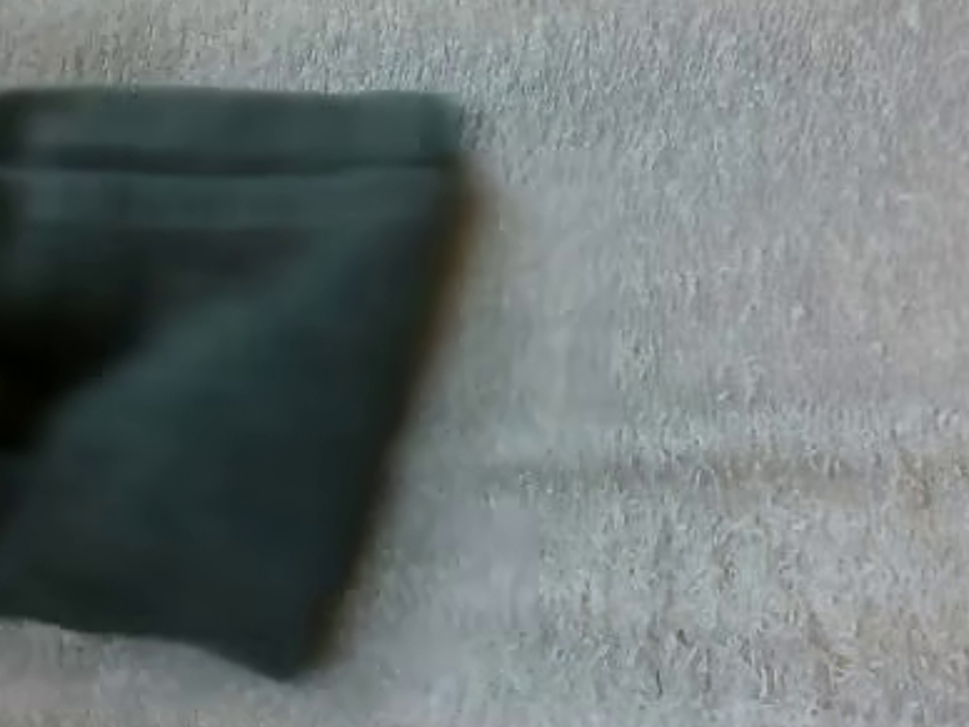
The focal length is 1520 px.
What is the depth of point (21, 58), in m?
0.452
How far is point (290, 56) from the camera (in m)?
0.408
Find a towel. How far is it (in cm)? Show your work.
Location: (218, 258)
Endpoints: (118, 632), (229, 94)
Size in pixels = √((229 − 118)² + (632 − 94)²) = 549 px
Real size ≈ 14.7 cm
Depth = focal length × real size / size in pixels = 1520 × 14.7 / 549 = 40.7 cm
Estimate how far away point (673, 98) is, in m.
0.358
